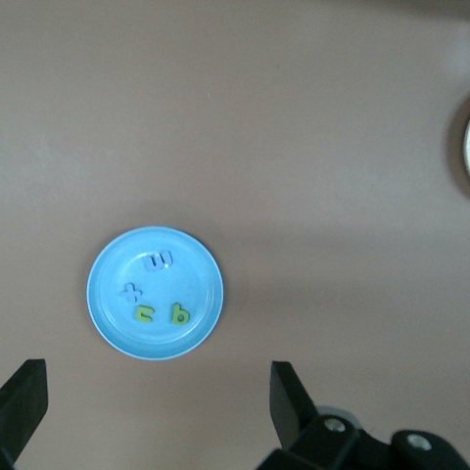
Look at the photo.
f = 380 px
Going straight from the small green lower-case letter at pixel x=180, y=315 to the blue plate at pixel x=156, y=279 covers 2.7 inches.
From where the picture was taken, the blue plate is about 22.6 inches away.
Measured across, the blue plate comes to 7.8 inches.
